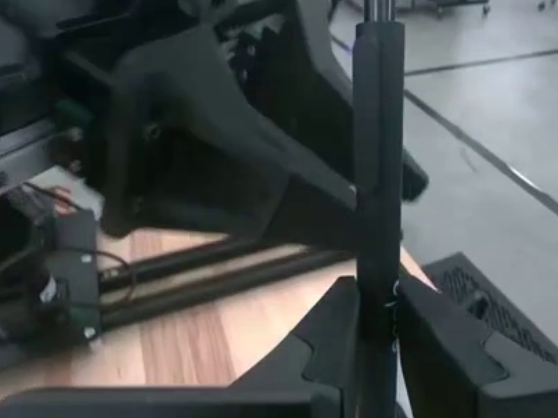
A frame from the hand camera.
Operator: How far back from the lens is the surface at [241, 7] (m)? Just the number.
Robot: 0.163
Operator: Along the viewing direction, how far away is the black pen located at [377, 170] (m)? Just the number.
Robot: 0.095
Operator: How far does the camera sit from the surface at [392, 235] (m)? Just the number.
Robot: 0.098
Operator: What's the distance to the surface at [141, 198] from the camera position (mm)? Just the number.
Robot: 134
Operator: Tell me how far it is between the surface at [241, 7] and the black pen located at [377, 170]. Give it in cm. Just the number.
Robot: 9.9
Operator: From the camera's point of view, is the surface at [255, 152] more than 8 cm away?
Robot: yes
